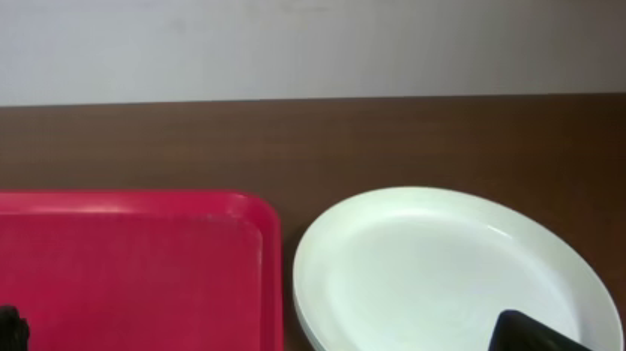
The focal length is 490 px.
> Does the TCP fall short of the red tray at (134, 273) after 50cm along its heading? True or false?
false
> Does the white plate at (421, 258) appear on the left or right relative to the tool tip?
right
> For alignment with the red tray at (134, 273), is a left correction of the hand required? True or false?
true
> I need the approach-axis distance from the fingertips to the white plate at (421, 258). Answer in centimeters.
21.6
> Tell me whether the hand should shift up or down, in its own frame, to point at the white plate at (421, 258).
down
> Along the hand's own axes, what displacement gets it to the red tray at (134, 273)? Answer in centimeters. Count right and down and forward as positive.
[-8.9, 15.3, 21.1]
